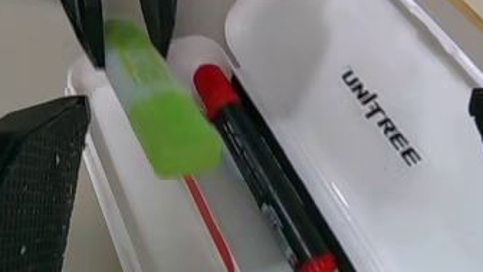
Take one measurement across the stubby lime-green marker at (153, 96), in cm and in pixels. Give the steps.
Actual size ≈ 2.5 cm
Opposite edges: (125, 112), (177, 84)
Size in pixels = √((177 - 125)² + (112 - 84)²) = 59 px
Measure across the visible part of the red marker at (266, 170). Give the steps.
Actual size ≈ 1.8 cm
Opposite edges: (246, 183), (278, 164)
Size in pixels = √((278 - 246)² + (183 - 164)²) = 37 px
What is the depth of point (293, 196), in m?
0.26
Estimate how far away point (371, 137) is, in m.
0.25
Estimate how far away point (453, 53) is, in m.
0.23
